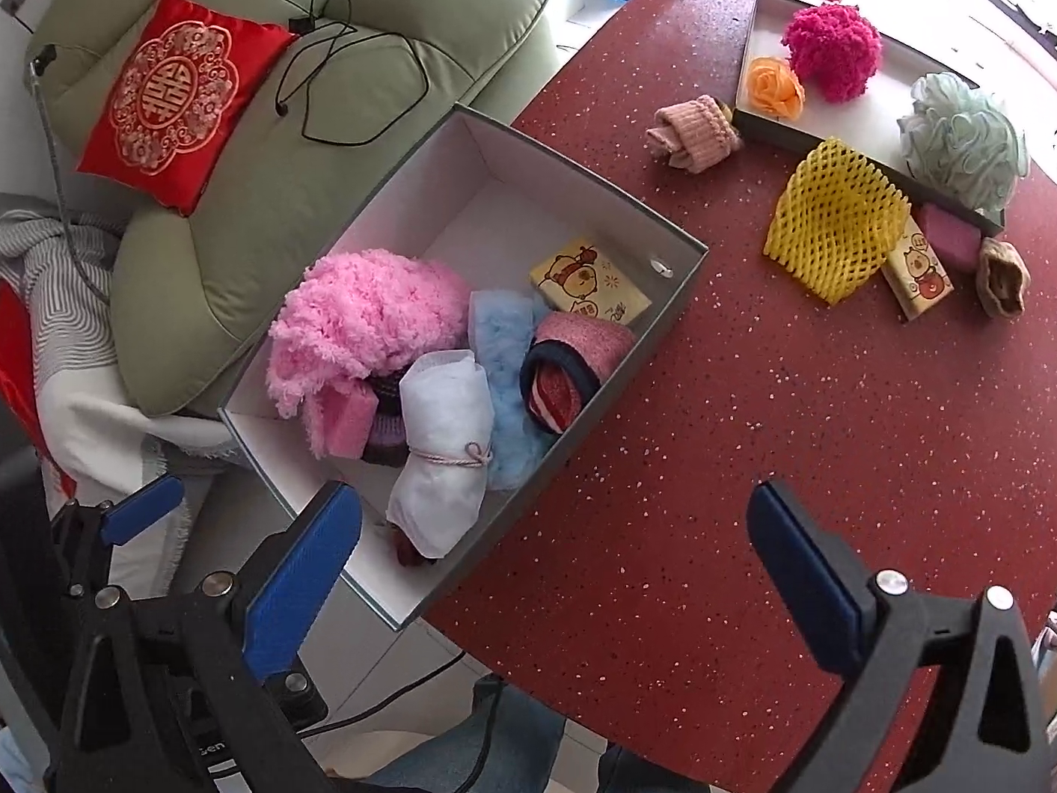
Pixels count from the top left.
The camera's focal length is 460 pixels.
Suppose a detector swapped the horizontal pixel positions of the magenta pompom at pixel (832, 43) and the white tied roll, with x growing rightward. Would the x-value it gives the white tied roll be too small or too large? Too large.
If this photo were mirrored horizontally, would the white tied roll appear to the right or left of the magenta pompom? Right.
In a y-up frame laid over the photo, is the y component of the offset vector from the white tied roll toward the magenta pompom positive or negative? Positive.
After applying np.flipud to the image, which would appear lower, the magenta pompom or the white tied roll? The magenta pompom.
